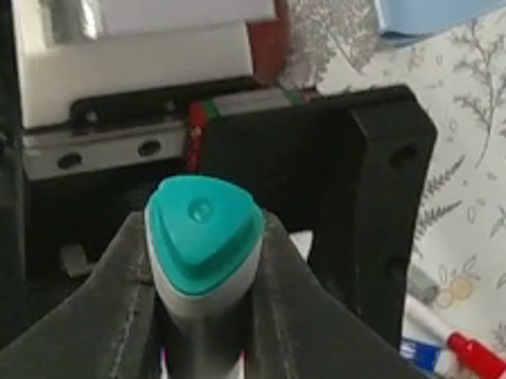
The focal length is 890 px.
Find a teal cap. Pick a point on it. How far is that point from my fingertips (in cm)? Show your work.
Where the fingertips would meet: pixel (209, 232), depth ≈ 14.9 cm
Teal cap: pixel (204, 222), depth ≈ 10.7 cm
Forward = object depth - fingertip depth = 10.7 - 14.9 = -4.2 cm
Right of the fingertips ≈ 0.0 cm
Down from the fingertips ≈ -0.7 cm
Straight-line distance = sqrt(forward^2 + right^2 + down^2) = sqrt((-4.2)^2 + 0.0^2 + (-0.7)^2) = 4.3 cm
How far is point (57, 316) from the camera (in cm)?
9.7
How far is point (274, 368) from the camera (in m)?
0.084
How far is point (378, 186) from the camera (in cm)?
22.4
